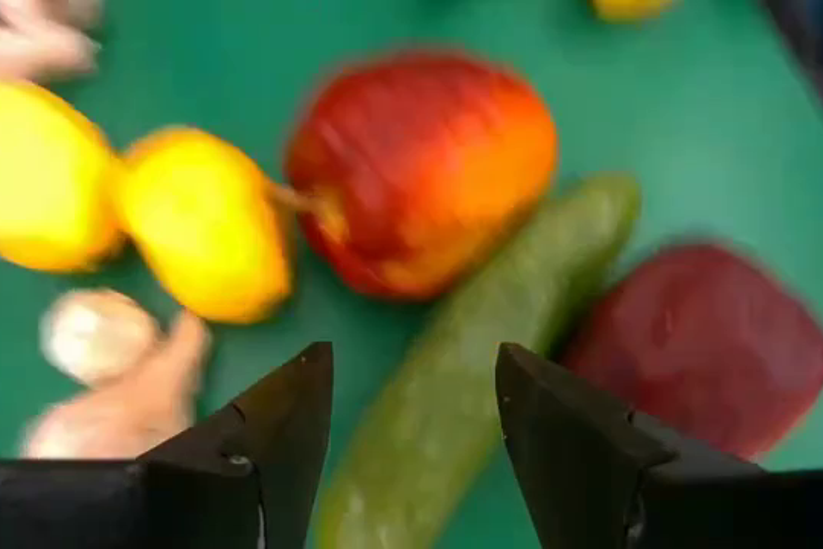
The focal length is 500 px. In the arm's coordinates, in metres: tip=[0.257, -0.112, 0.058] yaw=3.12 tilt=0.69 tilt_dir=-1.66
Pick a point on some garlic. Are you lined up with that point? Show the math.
Garlic: pixel (98, 330)
Going straight down, the gripper lands at: (401, 385)
Error right in the picture ~ -0.090 m
Error up in the picture ~ 0.016 m
Picture right, in the arm's axes = (cos(yaw), sin(yaw)) = (cos(3.12), sin(3.12)) = (-1.000, 0.022)
Picture up, in the arm's axes = (-sin(yaw), cos(yaw)) = (-0.022, -1.000)
Move = error right * picture right + error up * picture up = -0.090 * (-1.000, 0.022) + 0.016 * (-0.022, -1.000) = (0.090, -0.018) m
Goal = tip + move = (0.257, -0.112) + (0.090, -0.018) = (0.347, -0.130) m
Distance to move = sqrt(0.090**2 + (-0.018)**2) = 0.092 m
Lined up (within 0.02 m)? 0.092 >= 0.02, so no
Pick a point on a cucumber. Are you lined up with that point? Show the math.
Cucumber: pixel (425, 436)
Going straight down, the gripper lands at: (401, 385)
Error right in the picture ~ 0.006 m
Error up in the picture ~ -0.015 m
Picture right, in the arm's axes = (cos(yaw), sin(yaw)) = (cos(3.12), sin(3.12)) = (-1.000, 0.022)
Picture up, in the arm's axes = (-sin(yaw), cos(yaw)) = (-0.022, -1.000)
Move = error right * picture right + error up * picture up = 0.006 * (-1.000, 0.022) + (-0.015) * (-0.022, -1.000) = (-0.006, 0.015) m
Goal = tip + move = (0.257, -0.112) + (-0.006, 0.015) = (0.251, -0.097) m
Distance to move = sqrt((-0.006)**2 + 0.015**2) = 0.016 m
Lined up (within 0.02 m)? 0.016 < 0.02, so yes
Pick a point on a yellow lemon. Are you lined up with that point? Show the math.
Yellow lemon: pixel (195, 211)
Going straight down, the gripper lands at: (401, 385)
Error right in the picture ~ -0.061 m
Error up in the picture ~ 0.049 m
Picture right, in the arm's axes = (cos(yaw), sin(yaw)) = (cos(3.12), sin(3.12)) = (-1.000, 0.022)
Picture up, in the arm's axes = (-sin(yaw), cos(yaw)) = (-0.022, -1.000)
Move = error right * picture right + error up * picture up = -0.061 * (-1.000, 0.022) + 0.049 * (-0.022, -1.000) = (0.060, -0.050) m
Goal = tip + move = (0.257, -0.112) + (0.060, -0.050) = (0.317, -0.162) m
Distance to move = sqrt(0.060**2 + (-0.050)**2) = 0.078 m
Lined up (within 0.02 m)? 0.078 >= 0.02, so no
